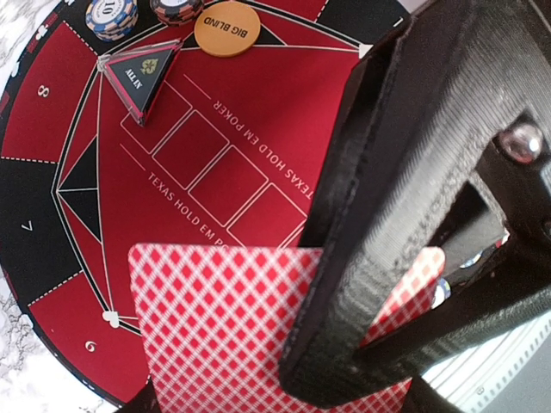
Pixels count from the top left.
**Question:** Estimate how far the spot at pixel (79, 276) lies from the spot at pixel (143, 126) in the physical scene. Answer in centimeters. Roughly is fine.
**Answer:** My estimate is 13 cm.

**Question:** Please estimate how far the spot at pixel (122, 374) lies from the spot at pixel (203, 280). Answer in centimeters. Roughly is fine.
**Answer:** Just about 24 cm.

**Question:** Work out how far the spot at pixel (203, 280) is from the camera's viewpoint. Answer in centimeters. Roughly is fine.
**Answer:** It's 5 cm away.

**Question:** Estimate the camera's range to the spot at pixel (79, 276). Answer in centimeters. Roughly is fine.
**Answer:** Somewhere near 19 cm.

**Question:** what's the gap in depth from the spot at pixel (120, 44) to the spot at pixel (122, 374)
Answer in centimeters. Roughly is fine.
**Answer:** by 3 cm

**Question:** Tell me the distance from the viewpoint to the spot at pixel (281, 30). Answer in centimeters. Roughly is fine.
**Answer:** Roughly 19 cm.

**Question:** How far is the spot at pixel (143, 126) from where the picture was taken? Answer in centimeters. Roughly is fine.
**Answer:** I'd say 19 cm.

